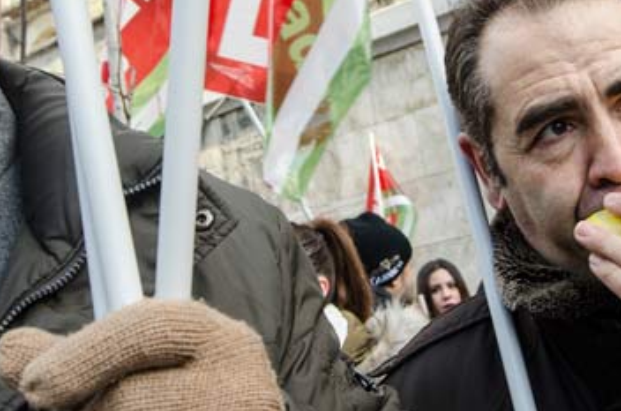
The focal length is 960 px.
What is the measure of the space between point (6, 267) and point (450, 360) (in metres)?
0.87

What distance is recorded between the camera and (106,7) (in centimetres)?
736

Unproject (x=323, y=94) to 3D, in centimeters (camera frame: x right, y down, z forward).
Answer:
(3, -28, 242)

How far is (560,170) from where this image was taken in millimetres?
1543

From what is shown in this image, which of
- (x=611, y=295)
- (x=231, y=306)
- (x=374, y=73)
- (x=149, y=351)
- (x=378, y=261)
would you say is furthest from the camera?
(x=374, y=73)

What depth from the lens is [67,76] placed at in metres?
0.91

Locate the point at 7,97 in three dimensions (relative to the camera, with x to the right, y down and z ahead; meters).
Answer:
(-0.49, -0.18, 1.59)

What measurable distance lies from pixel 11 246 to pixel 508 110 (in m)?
0.82

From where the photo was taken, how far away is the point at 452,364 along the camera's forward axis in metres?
1.83

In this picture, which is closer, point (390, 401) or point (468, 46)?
point (390, 401)

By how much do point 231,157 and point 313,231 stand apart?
6062mm

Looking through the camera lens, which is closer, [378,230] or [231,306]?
[231,306]

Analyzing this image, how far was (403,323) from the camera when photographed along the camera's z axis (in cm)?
437

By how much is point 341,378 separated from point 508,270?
1.46ft

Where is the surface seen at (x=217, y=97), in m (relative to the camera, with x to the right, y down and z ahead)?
(-0.96, -1.12, 10.04)

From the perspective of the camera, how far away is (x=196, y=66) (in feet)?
2.83

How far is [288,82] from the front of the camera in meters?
2.49

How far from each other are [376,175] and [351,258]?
11.4ft

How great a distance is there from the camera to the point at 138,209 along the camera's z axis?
4.17 feet

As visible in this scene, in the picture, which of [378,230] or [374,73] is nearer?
[378,230]

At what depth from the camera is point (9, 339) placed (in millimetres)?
915

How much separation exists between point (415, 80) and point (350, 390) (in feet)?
24.7

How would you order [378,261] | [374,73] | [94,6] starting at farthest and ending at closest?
[94,6], [374,73], [378,261]
